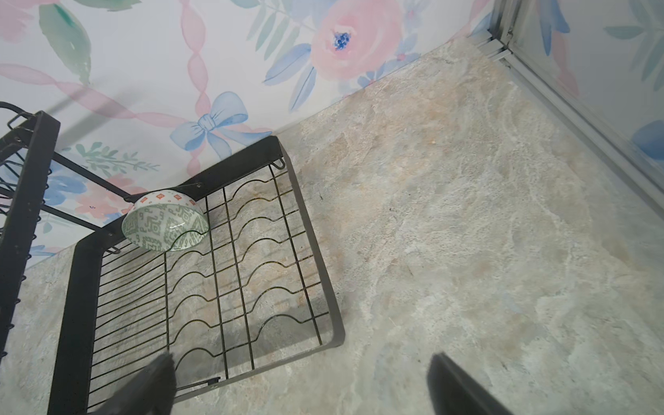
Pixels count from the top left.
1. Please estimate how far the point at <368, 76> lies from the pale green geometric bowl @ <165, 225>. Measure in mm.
420 mm
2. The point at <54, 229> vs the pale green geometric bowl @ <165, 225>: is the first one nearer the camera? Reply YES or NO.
NO.
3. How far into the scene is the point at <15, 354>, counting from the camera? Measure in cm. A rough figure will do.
I'd estimate 44 cm.
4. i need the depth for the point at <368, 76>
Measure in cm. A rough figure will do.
The camera is 49 cm from the point at <368, 76>.
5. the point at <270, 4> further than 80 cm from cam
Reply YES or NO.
NO.
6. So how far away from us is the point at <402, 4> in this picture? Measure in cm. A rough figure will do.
It's roughly 42 cm from the lens.
